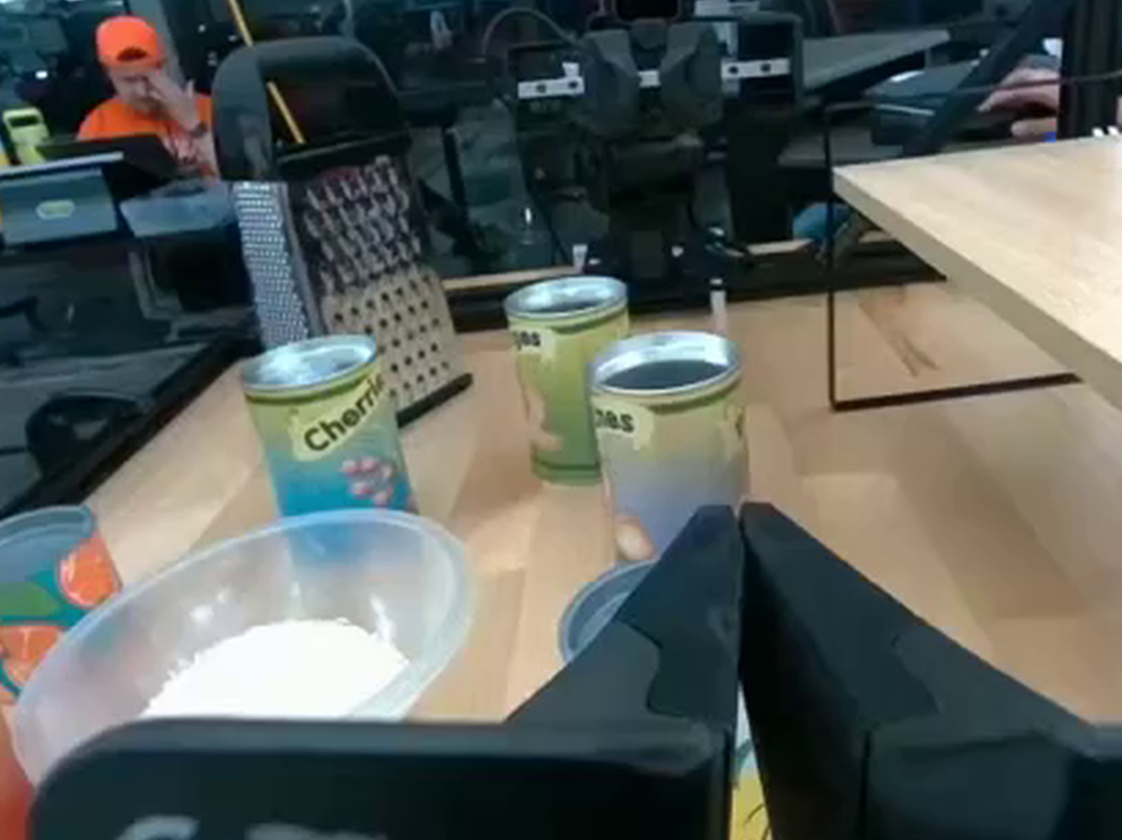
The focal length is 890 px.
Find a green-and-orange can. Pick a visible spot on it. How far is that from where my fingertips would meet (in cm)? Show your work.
Where the fingertips would meet: pixel (729, 538), depth ≈ 11.0 cm
Green-and-orange can: pixel (563, 314), depth ≈ 46.1 cm
Forward = object depth - fingertip depth = 46.1 - 11.0 = 35.1 cm
Right of the fingertips ≈ -5.3 cm
Down from the fingertips ≈ -5.4 cm
Total distance = sqrt(forward^2 + right^2 + down^2) = sqrt(35.1^2 + (-5.3)^2 + (-5.4)^2) = 35.9 cm
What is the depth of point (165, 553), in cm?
47.6
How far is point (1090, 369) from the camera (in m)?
0.231
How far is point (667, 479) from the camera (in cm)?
37.0
